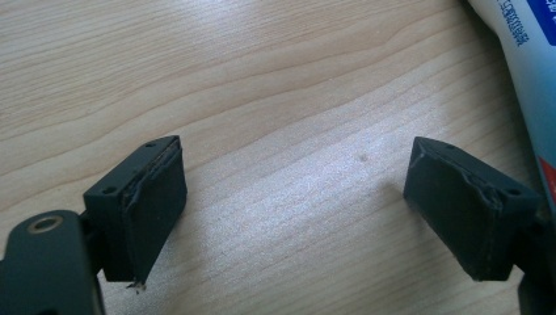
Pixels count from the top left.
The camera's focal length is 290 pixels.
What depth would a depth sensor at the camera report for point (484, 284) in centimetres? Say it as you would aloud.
ten centimetres
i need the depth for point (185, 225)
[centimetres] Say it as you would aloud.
ten centimetres
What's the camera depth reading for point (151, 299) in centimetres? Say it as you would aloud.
nine centimetres
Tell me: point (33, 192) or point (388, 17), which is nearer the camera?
point (33, 192)
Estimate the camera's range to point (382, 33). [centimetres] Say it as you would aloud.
fourteen centimetres
